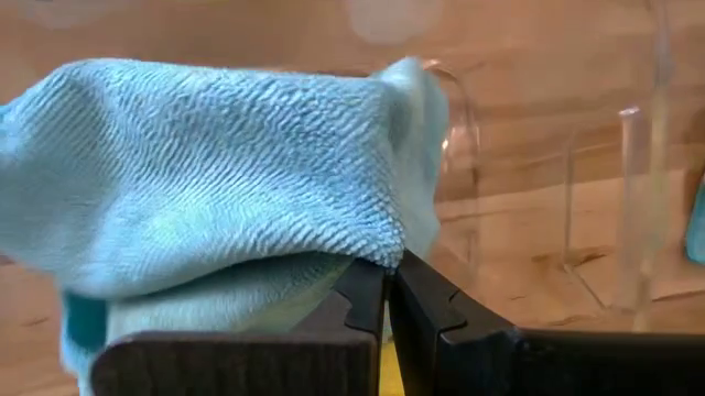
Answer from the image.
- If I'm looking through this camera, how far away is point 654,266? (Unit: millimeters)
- 241 millimeters
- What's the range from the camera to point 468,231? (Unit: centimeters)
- 22.3 centimeters
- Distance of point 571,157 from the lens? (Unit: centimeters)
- 22.1 centimeters
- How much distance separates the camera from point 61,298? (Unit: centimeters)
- 20.9 centimeters
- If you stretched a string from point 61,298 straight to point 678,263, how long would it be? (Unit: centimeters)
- 39.7 centimeters
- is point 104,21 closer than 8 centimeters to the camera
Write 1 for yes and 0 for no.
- 0
